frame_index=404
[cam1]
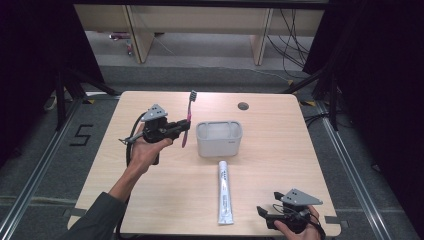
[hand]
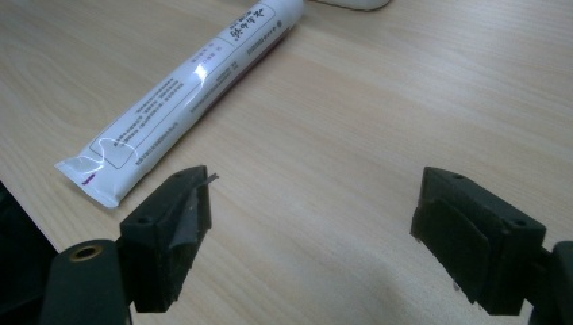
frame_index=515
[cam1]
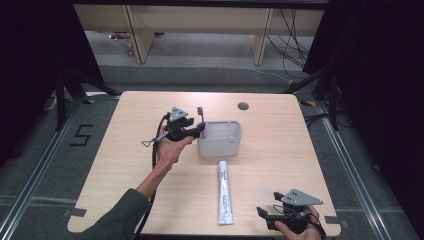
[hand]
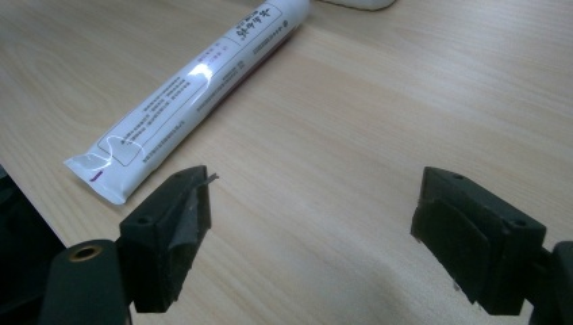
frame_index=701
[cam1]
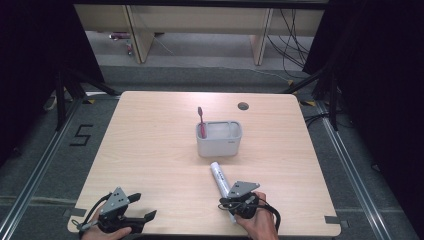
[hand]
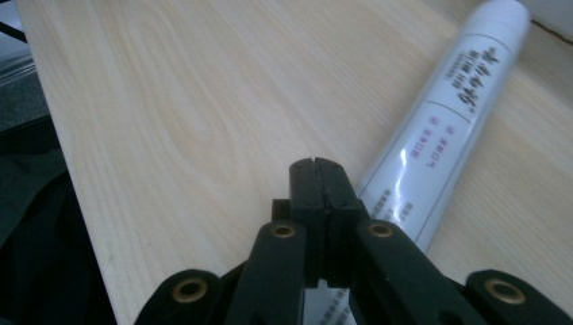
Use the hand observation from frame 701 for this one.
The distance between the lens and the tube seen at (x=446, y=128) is 11.2 cm.
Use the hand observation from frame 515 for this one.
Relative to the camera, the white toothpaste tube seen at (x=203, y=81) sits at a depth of 18.1 cm.
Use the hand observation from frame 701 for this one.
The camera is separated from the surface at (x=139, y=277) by 11.8 cm.
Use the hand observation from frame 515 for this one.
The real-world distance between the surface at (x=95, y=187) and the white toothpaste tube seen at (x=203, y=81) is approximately 8.5 cm.
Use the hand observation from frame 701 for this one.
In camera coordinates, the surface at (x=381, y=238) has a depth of 6.5 cm.
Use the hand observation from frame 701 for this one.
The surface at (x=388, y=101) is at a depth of 15.1 cm.
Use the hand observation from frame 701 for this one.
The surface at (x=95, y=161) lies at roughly 14.2 cm from the camera.
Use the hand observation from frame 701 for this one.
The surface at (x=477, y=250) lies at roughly 11.7 cm from the camera.
